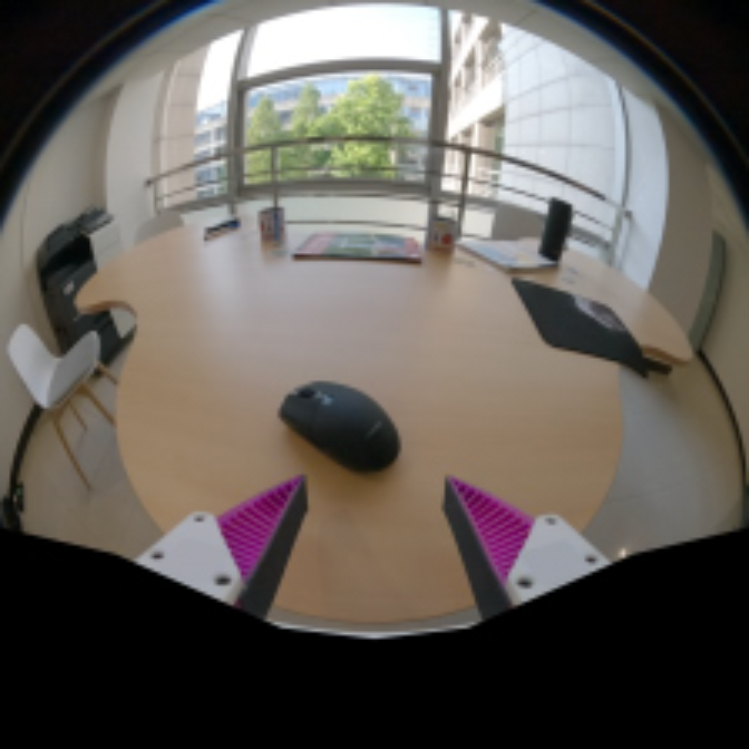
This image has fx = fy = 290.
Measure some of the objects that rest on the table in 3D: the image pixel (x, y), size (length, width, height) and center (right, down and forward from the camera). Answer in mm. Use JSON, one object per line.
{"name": "black computer mouse", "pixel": [342, 422], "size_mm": [101, 52, 36], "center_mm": [-29, 43, 236]}

